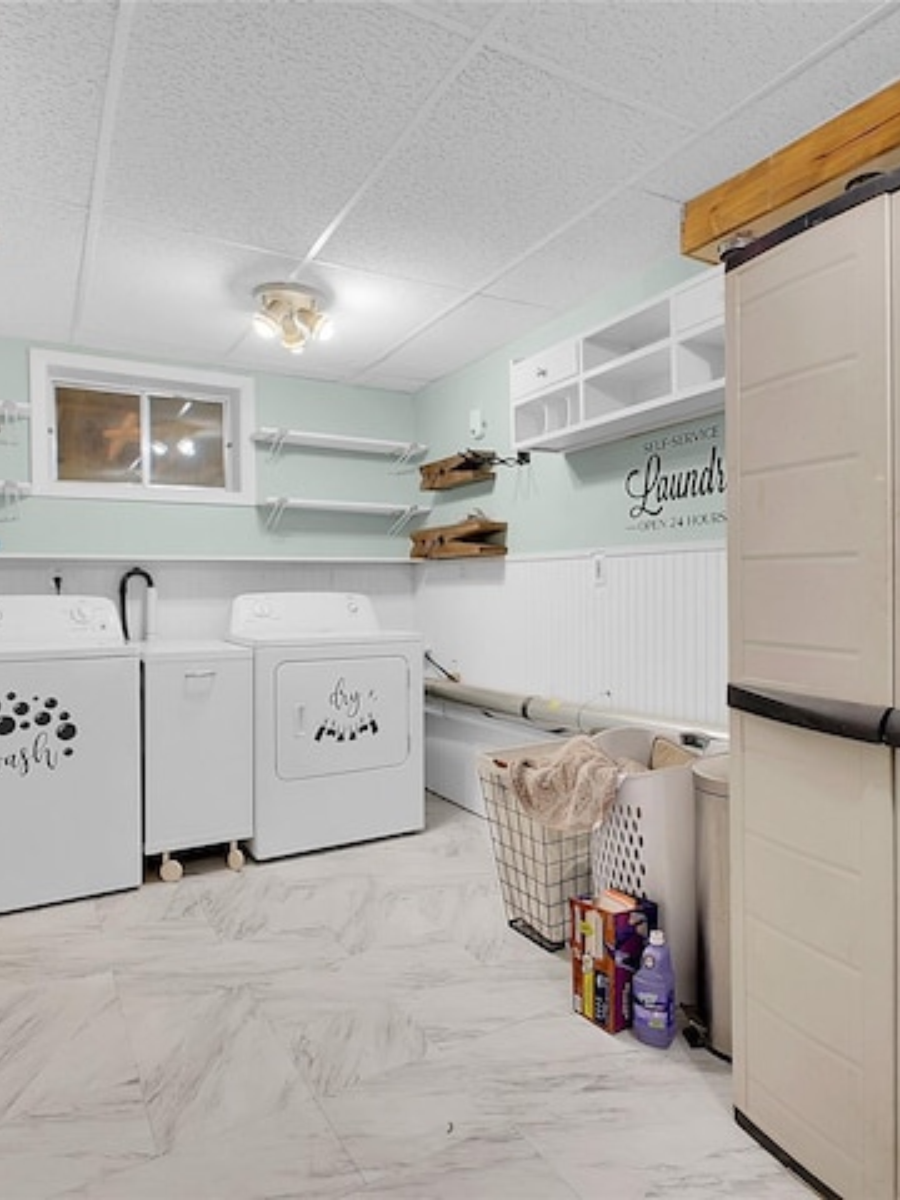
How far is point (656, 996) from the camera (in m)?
2.070
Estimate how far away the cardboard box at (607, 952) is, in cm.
214.5
